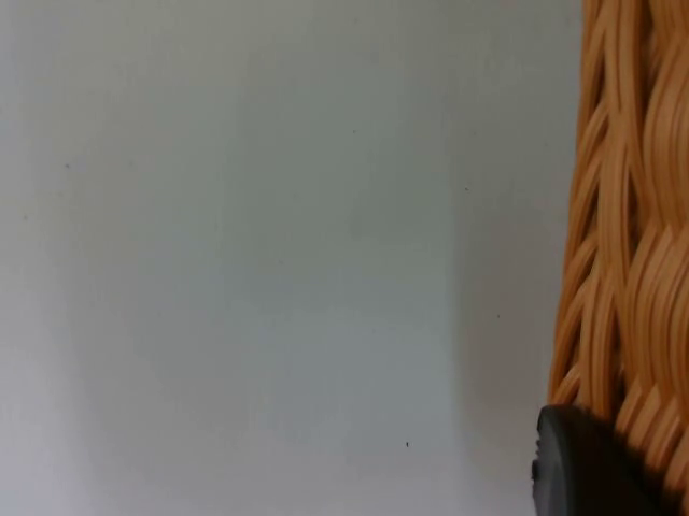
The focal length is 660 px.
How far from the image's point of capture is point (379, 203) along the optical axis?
0.838ft

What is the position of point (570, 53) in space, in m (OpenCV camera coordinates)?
(0.093, -0.092, 0.281)

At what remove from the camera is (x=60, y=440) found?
8.63 inches

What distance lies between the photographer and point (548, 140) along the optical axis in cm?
28.3

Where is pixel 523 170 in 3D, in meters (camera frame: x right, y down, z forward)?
(0.074, -0.042, 0.281)

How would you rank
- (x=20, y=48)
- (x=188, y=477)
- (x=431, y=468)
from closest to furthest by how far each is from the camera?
(x=20, y=48), (x=188, y=477), (x=431, y=468)

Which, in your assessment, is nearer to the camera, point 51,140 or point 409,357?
point 51,140

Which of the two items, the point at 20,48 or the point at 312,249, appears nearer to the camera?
the point at 20,48

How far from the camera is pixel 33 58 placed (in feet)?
0.666

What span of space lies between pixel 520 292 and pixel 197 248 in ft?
0.462

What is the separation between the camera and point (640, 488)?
113 millimetres

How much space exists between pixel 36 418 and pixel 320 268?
108mm

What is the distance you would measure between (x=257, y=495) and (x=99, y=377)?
7.4 cm

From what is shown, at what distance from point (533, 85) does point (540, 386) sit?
0.430 feet

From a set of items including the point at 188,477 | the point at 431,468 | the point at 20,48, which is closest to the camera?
the point at 20,48

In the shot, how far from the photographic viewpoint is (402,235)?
26.2 centimetres

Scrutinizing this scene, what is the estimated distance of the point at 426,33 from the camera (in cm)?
25.3

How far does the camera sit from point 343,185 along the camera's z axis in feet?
0.813

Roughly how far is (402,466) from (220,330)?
0.097 meters

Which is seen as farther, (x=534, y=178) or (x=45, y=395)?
(x=534, y=178)

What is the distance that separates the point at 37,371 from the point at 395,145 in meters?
0.148

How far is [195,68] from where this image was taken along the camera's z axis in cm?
22.2

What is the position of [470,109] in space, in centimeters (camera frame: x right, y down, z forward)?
(4.9, -6.4, 26.5)
